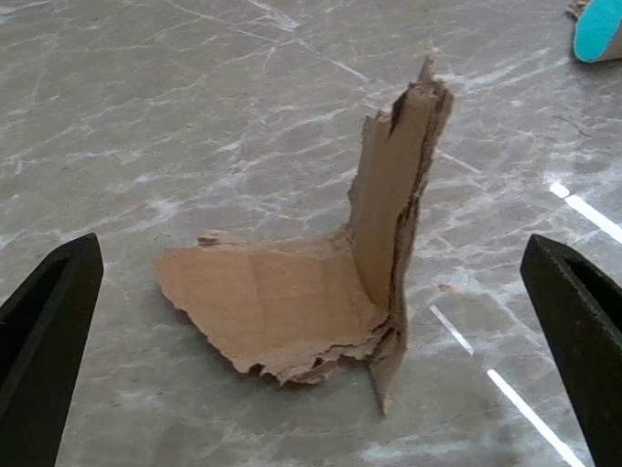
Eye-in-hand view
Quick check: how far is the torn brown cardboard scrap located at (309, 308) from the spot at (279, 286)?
1.1 cm
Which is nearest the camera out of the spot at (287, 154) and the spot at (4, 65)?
the spot at (287, 154)
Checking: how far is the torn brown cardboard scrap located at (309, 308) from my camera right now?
15.8 cm
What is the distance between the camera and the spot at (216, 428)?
14.3 cm
